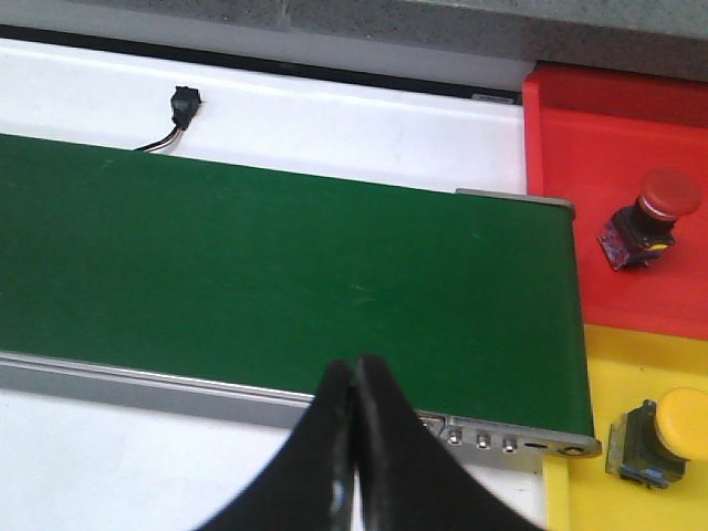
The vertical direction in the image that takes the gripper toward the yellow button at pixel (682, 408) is down.
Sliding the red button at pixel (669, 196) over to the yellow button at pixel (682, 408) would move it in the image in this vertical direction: down.
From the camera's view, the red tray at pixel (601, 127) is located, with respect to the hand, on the right.
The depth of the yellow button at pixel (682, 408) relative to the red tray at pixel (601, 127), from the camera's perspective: closer.
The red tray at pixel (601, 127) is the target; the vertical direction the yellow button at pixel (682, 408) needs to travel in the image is up.
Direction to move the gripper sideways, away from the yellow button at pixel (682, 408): left.
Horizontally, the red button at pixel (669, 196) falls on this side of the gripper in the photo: right
